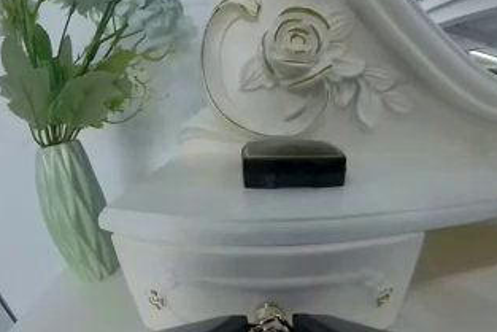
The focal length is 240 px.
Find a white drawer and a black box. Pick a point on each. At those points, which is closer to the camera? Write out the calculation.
White drawer: pixel (265, 262), depth ≈ 11.5 cm
Black box: pixel (296, 164), depth ≈ 14.2 cm
Depths: 11.5 < 14.2
Closer to the camera: white drawer
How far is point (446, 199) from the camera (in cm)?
12.4
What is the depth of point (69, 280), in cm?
18.3
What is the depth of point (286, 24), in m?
0.173
